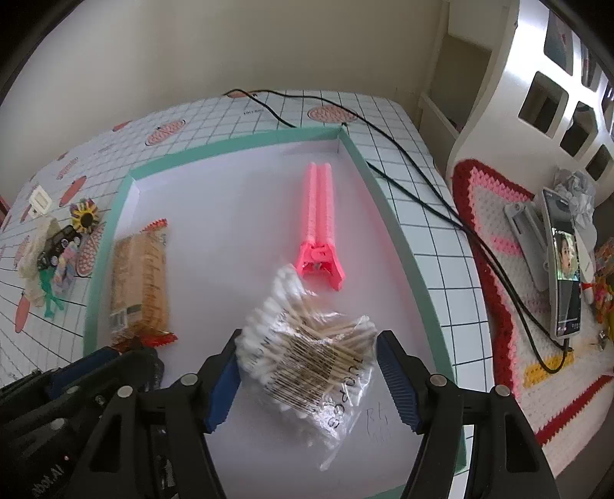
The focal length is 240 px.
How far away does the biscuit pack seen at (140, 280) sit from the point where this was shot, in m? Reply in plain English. The camera is 0.129 m from the biscuit pack seen at (140, 280).
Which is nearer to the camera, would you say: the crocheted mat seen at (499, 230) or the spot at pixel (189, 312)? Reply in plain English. The spot at pixel (189, 312) is nearer.
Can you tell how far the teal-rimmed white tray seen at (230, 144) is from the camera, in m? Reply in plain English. Roughly 0.197 m.
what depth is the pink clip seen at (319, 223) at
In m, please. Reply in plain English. Maybe 0.152 m.
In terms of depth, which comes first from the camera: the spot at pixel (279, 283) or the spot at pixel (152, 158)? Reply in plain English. The spot at pixel (279, 283) is in front.
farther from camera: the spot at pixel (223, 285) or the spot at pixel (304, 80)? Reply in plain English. The more distant is the spot at pixel (304, 80).
